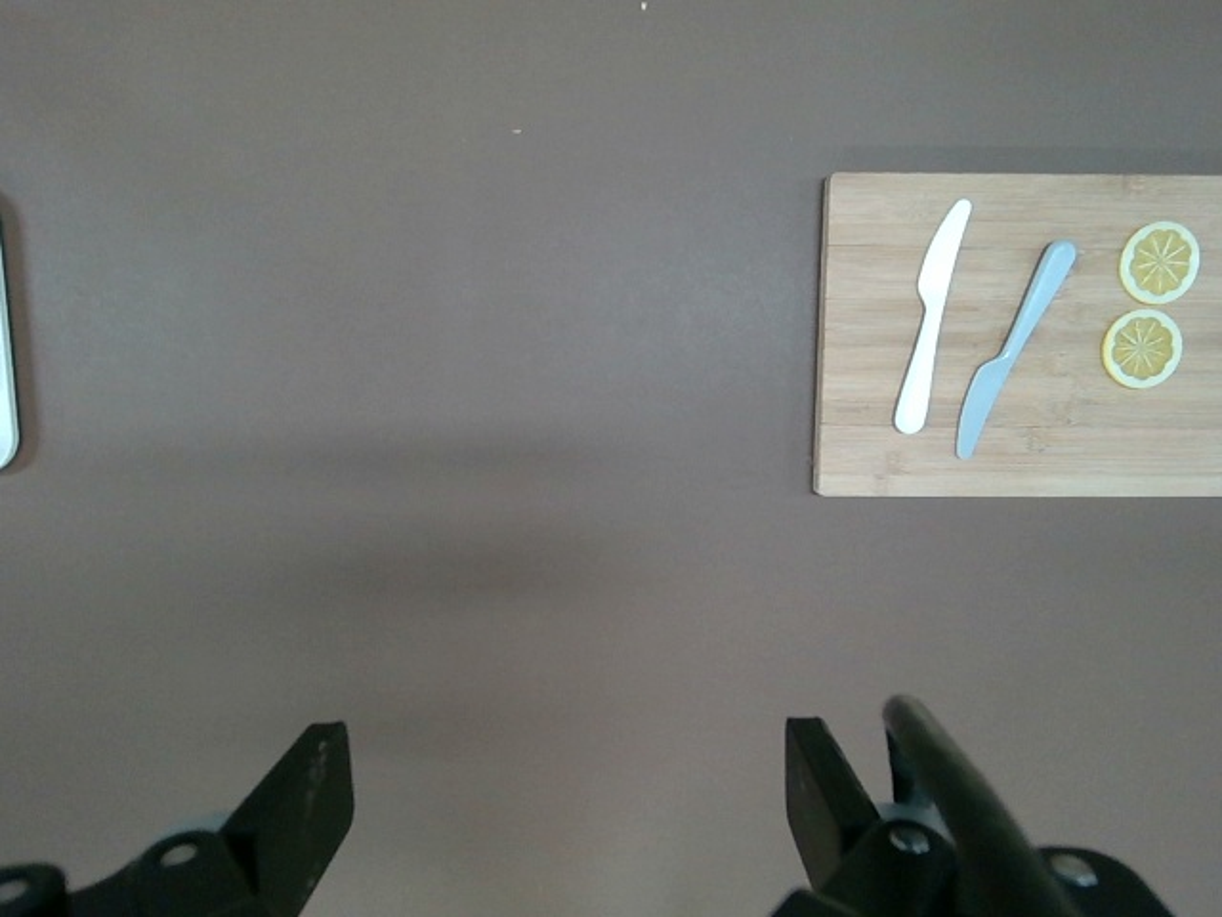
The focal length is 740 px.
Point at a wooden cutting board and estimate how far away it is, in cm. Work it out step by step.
Position in the image: (1066, 430)
Edges: (1017, 493), (1020, 174)
Size in the image = √((1020 − 1017)² + (493 − 174)²) = 319 px
True size ≈ 23.5 cm
Depth = focal length × true size / size in the image = 740 × 23.5 / 319 = 54.5 cm
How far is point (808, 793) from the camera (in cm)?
13.1
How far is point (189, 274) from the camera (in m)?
0.553
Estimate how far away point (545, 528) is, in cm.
57.9
